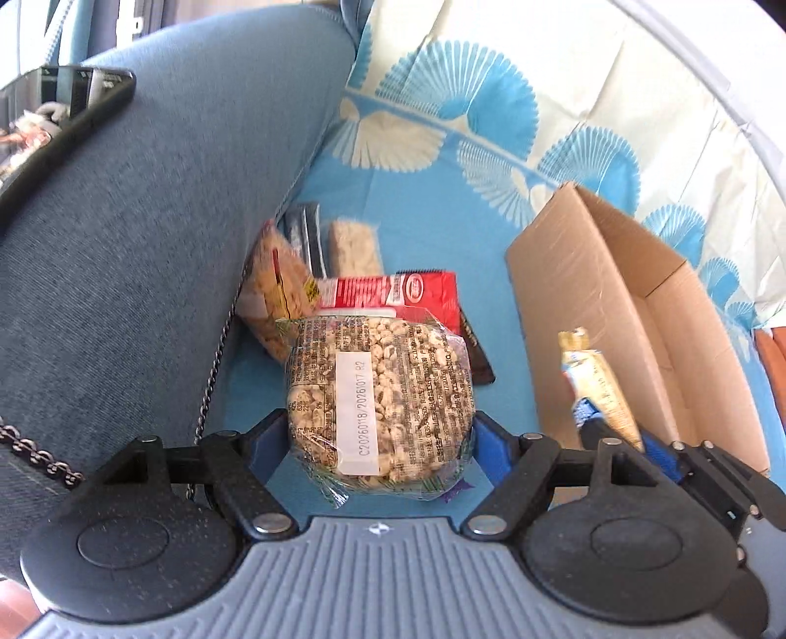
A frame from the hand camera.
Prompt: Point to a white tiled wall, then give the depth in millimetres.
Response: I can't tell, because I don't see any white tiled wall.

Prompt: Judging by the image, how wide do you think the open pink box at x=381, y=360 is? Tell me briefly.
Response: This photo doesn't show any open pink box.

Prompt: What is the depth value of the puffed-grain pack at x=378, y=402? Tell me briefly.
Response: The puffed-grain pack at x=378, y=402 is at a depth of 127 millimeters.

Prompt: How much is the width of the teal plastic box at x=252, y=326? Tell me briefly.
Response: I can't find the teal plastic box in this picture.

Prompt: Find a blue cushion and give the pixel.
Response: x=147, y=245

